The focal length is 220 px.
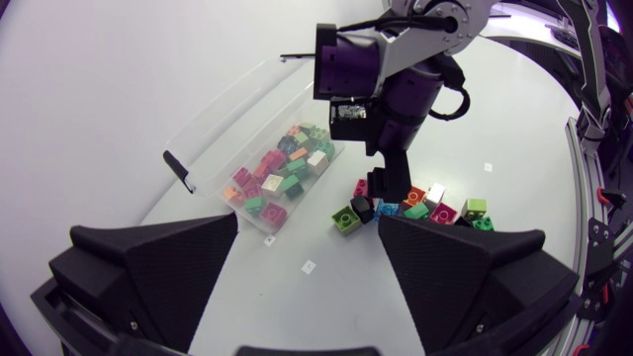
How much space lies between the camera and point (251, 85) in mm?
410

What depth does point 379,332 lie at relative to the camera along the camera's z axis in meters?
0.206

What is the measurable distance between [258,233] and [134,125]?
16.60 inches

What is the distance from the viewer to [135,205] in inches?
18.87

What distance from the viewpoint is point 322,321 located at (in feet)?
0.779

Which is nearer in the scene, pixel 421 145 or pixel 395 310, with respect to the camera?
pixel 395 310

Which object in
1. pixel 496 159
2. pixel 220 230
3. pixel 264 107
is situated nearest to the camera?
pixel 220 230

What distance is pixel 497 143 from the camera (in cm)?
31.5

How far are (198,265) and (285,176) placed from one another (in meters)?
0.254

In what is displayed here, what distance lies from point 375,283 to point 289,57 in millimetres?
394

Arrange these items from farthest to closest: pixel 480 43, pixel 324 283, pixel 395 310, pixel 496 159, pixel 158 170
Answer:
pixel 480 43 > pixel 158 170 > pixel 496 159 > pixel 324 283 > pixel 395 310

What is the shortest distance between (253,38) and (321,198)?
556 mm

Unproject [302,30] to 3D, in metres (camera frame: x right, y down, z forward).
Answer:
(-0.019, -0.502, 0.754)

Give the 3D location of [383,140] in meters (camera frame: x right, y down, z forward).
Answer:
(0.082, -0.022, 0.233)

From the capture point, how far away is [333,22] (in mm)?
865

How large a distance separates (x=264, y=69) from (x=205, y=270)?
0.415m

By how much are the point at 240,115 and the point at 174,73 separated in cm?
27.7

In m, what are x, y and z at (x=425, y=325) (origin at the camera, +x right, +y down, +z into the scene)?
(0.046, 0.064, 0.061)

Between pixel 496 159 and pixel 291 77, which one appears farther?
pixel 291 77

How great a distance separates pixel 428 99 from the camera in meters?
0.174

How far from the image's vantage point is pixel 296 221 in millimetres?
359

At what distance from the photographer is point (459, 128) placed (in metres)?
0.373

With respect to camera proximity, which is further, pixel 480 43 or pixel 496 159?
pixel 480 43
